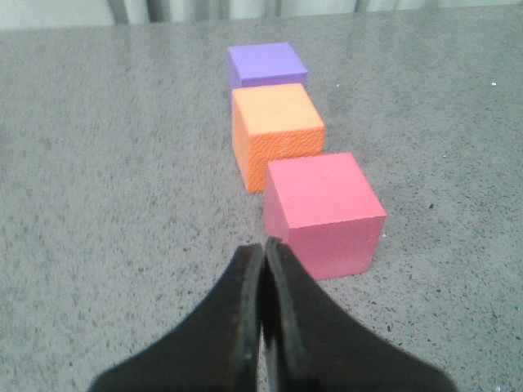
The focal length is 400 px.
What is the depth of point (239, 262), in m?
0.105
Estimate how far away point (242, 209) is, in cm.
31.3
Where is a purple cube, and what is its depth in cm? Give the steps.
Position in the image: (266, 64)
Edge pixels: (228, 68), (302, 63)
Span in the image = sqrt((302 - 228)^2 + (68 - 63)^2) = 74 px
Actual span ≈ 7.0 cm
Distance = focal length * actual span / span in the image = 400 * 7.0 / 74 = 37.8 cm
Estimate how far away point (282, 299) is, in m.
0.085
